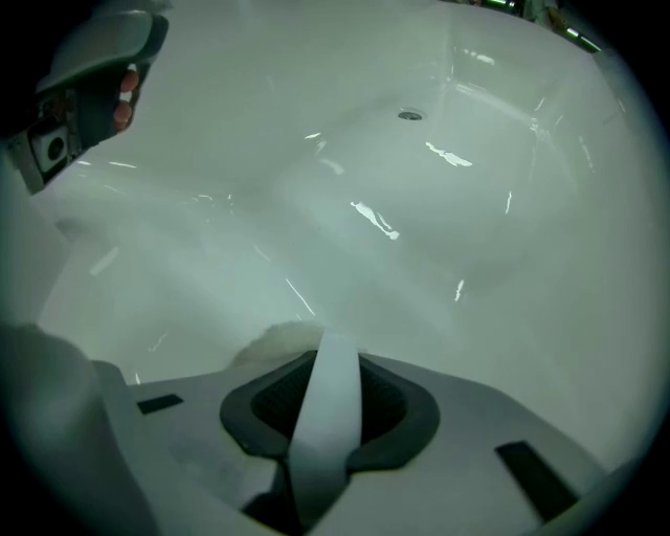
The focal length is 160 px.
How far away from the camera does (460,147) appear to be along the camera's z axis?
226 millimetres

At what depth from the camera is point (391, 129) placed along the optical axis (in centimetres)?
26.1
